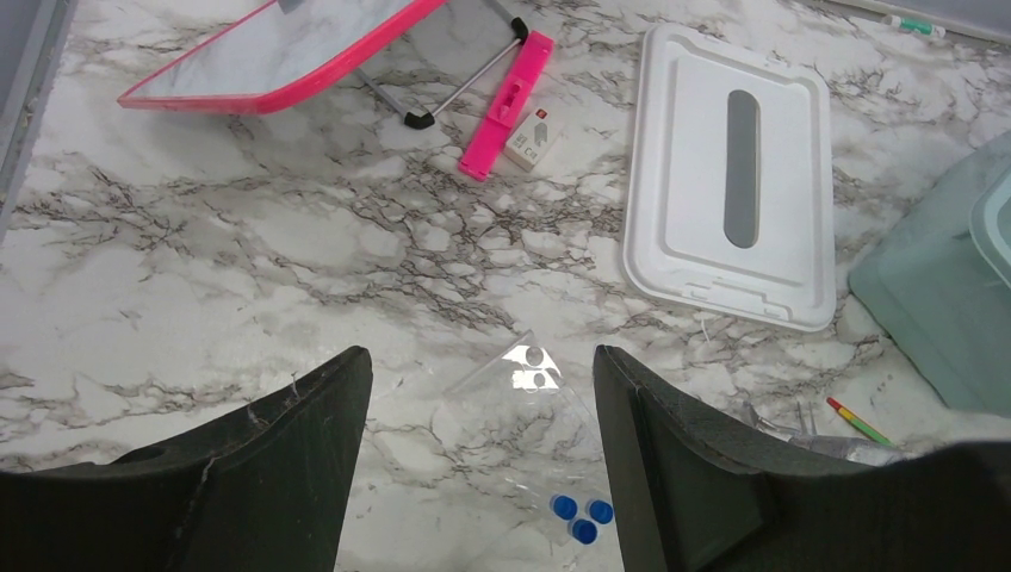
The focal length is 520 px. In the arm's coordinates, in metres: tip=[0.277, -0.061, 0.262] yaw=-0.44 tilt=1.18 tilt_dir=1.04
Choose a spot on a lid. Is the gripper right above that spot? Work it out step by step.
Lid: pixel (727, 219)
Going straight down, the gripper lands at: (422, 414)
Gap right in the picture ≈ 0.266 m
Gap up in the picture ≈ 0.175 m
Picture right, in the arm's axes = (cos(yaw), sin(yaw)) = (cos(-0.44), sin(-0.44)) = (0.905, -0.426)
Picture up, in the arm's axes = (-sin(yaw), cos(yaw)) = (0.426, 0.905)
Move = gap right × picture right + gap up × picture up = 0.266 × (0.905, -0.426) + 0.175 × (0.426, 0.905) = (0.315, 0.045) m
New position = tip + move = (0.277, -0.061) + (0.315, 0.045) = (0.592, -0.016) m
Length of the move = √(0.315² + 0.045²) = 0.318 m
Lined up (within 0.02 m)? 0.318 ≥ 0.02, so no
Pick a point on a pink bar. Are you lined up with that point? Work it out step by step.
Pink bar: pixel (496, 125)
Going straight down, the gripper lands at: (422, 414)
Gap right in the picture ≈ 0.050 m
Gap up in the picture ≈ 0.244 m
Picture right, in the arm's axes = (cos(yaw), sin(yaw)) = (cos(-0.44), sin(-0.44)) = (0.905, -0.426)
Picture up, in the arm's axes = (-sin(yaw), cos(yaw)) = (0.426, 0.905)
Move = gap right × picture right + gap up × picture up = 0.050 × (0.905, -0.426) + 0.244 × (0.426, 0.905) = (0.149, 0.200) m
New position = tip + move = (0.277, -0.061) + (0.149, 0.200) = (0.426, 0.139) m
Length of the move = √(0.149² + 0.200²) = 0.249 m
Lined up (within 0.02 m)? 0.249 ≥ 0.02, so no
